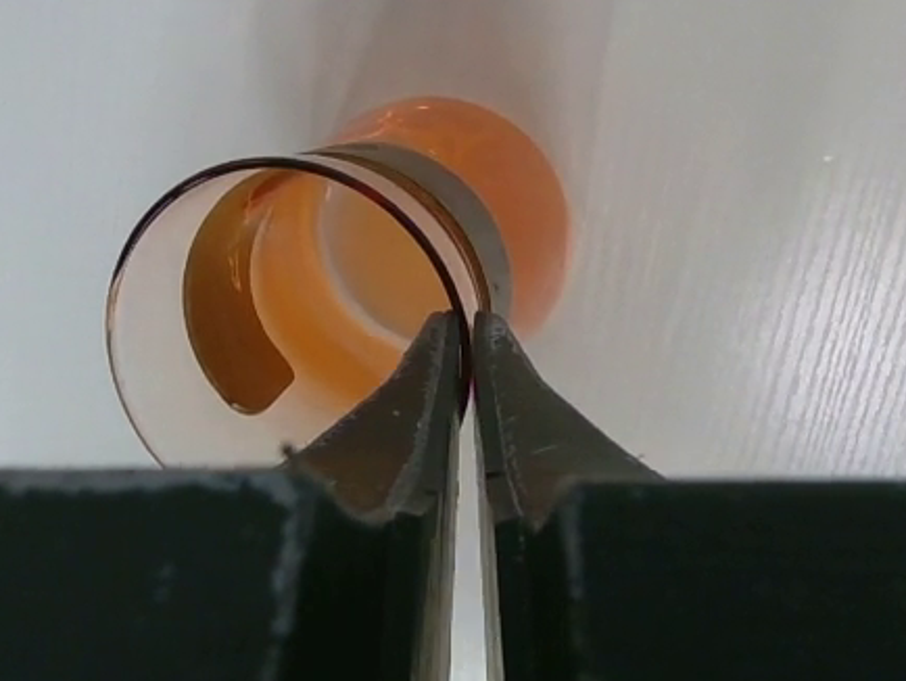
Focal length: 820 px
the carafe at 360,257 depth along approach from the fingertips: 0.068 m
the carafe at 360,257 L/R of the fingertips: left
